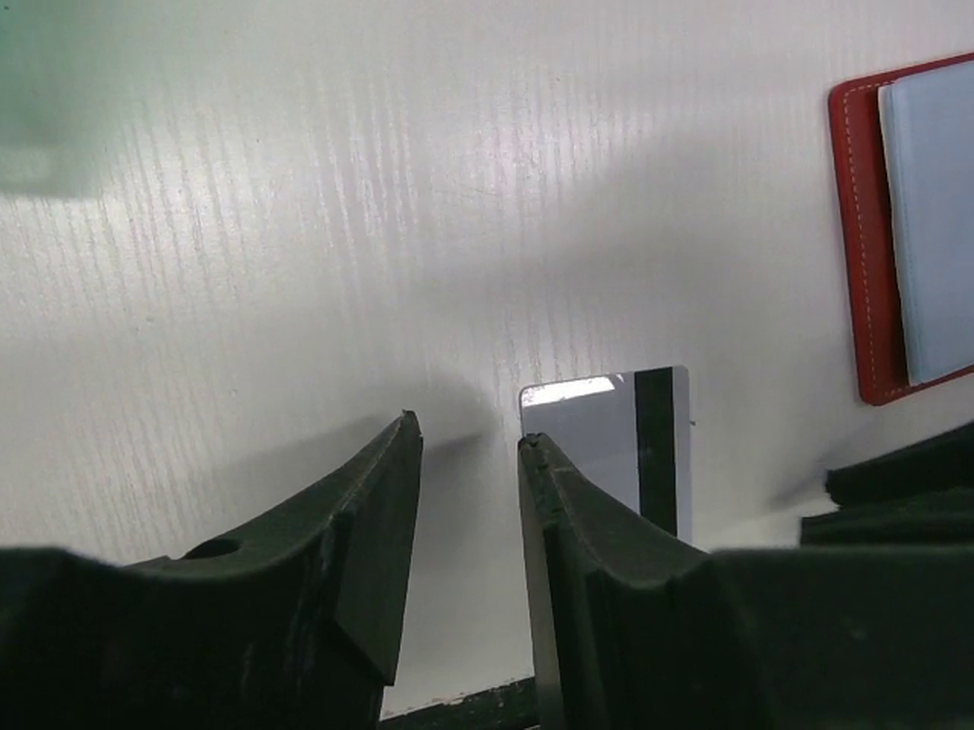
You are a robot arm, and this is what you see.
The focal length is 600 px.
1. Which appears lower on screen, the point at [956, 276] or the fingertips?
the fingertips
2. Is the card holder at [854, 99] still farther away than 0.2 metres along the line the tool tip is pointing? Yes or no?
no
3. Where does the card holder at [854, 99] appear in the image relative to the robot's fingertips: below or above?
above
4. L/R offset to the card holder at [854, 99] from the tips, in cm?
right 11.6 centimetres
